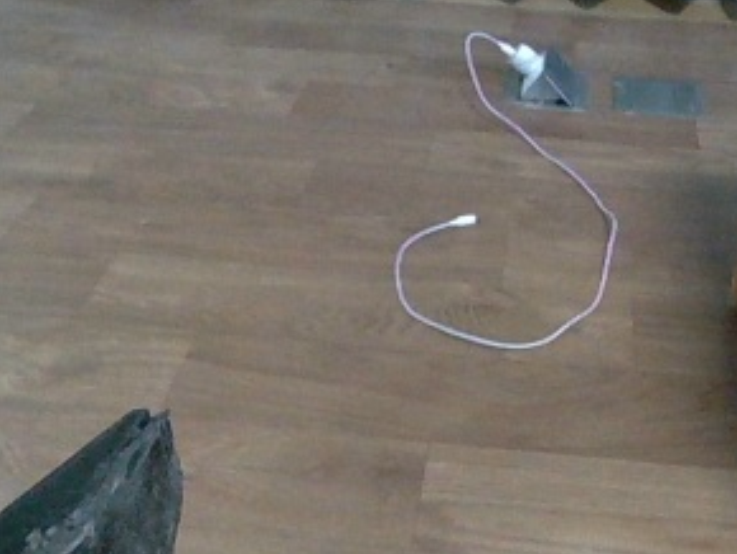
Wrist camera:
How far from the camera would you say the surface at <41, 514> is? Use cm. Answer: 8.2
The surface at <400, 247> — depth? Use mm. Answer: 1111
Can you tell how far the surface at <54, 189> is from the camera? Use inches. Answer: 48.5
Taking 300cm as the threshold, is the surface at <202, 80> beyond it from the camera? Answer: No.
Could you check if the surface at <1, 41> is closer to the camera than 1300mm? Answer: No.
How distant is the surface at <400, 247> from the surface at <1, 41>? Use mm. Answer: 839
